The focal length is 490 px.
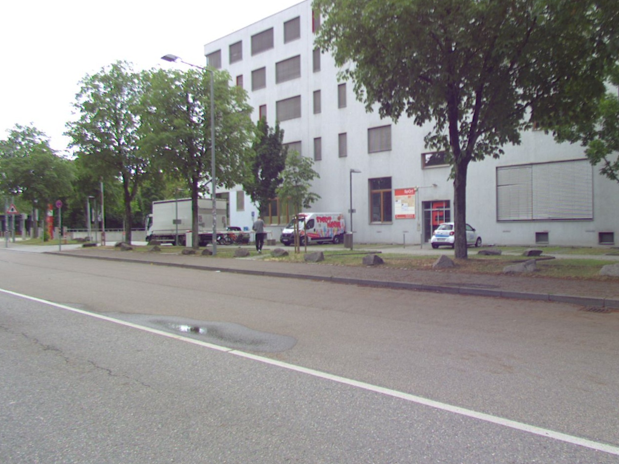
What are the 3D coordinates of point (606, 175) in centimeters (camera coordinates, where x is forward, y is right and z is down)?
(2544, 1631, -302)

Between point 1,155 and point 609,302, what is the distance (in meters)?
53.0

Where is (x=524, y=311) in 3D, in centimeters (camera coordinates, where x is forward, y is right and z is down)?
(816, 371, 133)

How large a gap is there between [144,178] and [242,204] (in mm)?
18380

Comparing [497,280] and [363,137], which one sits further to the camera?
[363,137]

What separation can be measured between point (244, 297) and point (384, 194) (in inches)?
1161

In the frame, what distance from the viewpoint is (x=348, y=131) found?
3939 centimetres

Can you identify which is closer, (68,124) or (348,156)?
(68,124)

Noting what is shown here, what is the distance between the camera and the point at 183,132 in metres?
24.4

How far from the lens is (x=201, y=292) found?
12143 mm

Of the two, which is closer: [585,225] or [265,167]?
[585,225]

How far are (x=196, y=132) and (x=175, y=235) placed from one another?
49.3 ft

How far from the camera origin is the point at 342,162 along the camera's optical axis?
39863 millimetres

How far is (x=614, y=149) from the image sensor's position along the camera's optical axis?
20583mm

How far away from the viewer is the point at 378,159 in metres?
37.1

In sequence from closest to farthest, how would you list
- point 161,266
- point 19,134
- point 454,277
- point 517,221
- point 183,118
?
point 454,277
point 161,266
point 183,118
point 517,221
point 19,134

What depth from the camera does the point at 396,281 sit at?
12116 millimetres

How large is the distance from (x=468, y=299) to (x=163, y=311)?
19.3ft

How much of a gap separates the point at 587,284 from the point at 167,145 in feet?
67.6

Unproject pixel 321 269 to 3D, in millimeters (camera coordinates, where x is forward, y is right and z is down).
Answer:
(15685, 410, 1163)

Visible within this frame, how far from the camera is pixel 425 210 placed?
34.3 metres

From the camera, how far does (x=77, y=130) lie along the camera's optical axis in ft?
102

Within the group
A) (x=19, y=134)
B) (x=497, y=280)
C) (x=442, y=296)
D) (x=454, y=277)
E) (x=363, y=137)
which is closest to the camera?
(x=442, y=296)
